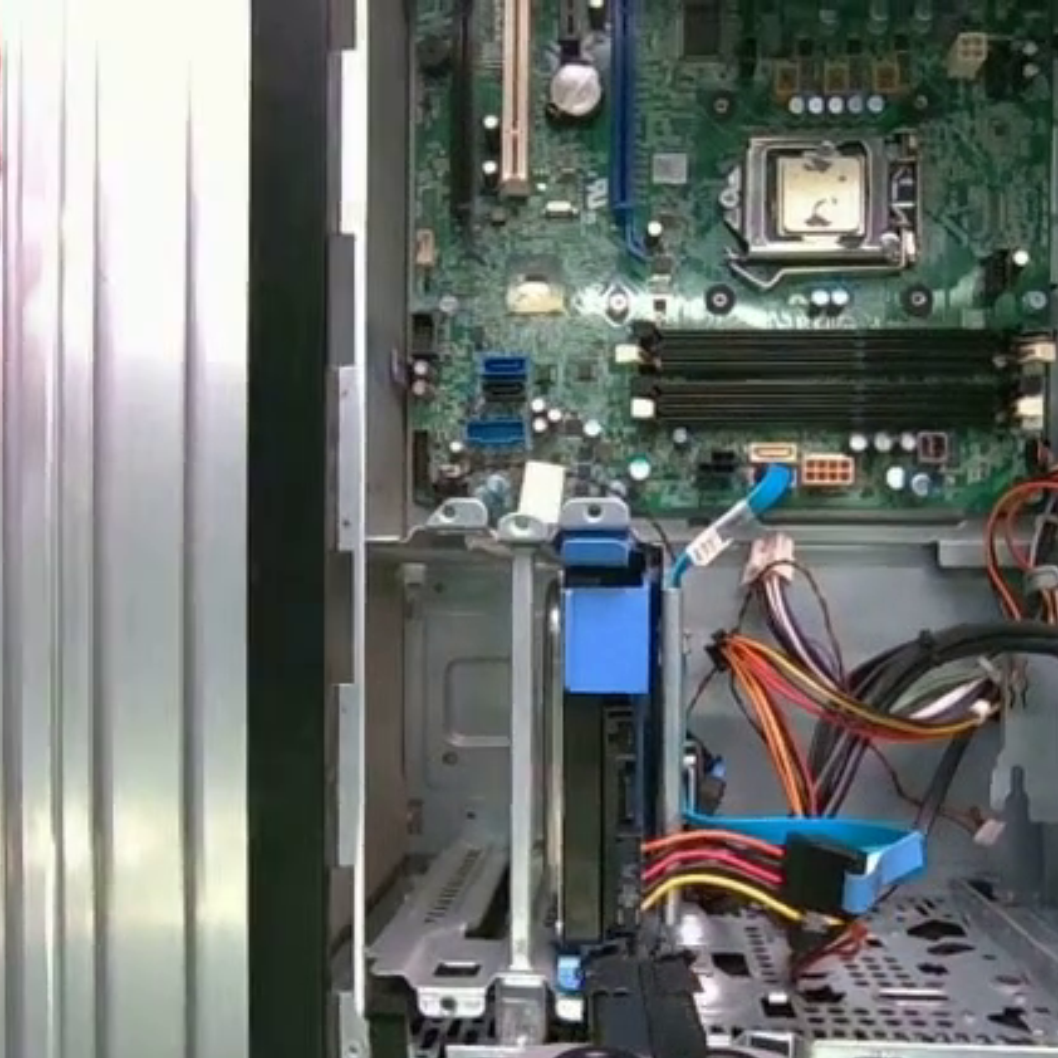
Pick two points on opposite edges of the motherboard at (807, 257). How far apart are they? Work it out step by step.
Physical span ≈ 24.6 cm
Edges: (413, 257), (1049, 257)
Span in pixels = 1049 - 413 = 636 px
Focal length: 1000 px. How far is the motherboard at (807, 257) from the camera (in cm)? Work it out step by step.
Depth = focal length · physical span / span in pixels = 1000 · 24.6 / 636 = 38.7 cm
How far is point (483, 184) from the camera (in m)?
0.389
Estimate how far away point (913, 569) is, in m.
0.395
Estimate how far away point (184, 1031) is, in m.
0.426
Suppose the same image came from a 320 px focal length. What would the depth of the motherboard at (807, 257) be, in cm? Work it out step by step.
Depth = focal length · physical span / span in pixels = 320 · 24.6 / 636 = 12.4 cm
